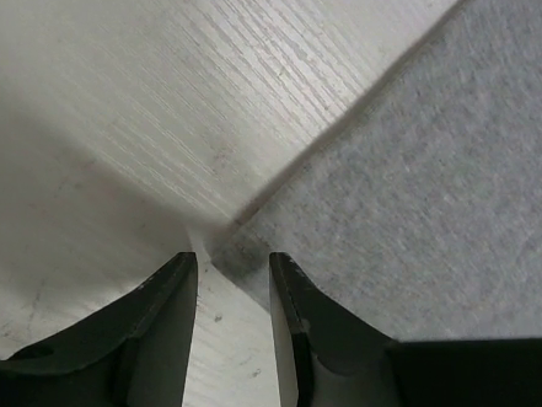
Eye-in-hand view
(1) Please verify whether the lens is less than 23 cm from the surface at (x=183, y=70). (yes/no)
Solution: Yes
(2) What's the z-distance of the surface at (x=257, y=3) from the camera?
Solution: 13.1 cm
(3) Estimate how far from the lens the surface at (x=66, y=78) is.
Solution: 11.9 cm
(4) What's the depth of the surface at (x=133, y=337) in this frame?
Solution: 8.0 cm
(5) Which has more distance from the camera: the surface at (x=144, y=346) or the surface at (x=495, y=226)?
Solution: The surface at (x=495, y=226)
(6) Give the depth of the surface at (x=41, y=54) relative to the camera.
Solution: 11.5 cm
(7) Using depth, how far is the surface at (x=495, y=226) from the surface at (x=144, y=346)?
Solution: 16.3 cm
